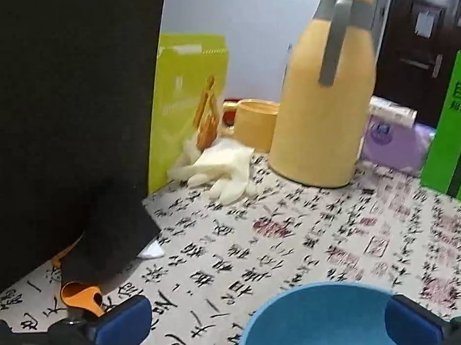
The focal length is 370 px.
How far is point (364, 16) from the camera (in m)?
0.483
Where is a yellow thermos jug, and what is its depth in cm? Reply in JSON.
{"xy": [329, 79], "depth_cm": 48.4}
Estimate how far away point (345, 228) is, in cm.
47.3
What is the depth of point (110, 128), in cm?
34.3
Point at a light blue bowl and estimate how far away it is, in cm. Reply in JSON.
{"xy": [318, 340], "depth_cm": 25.0}
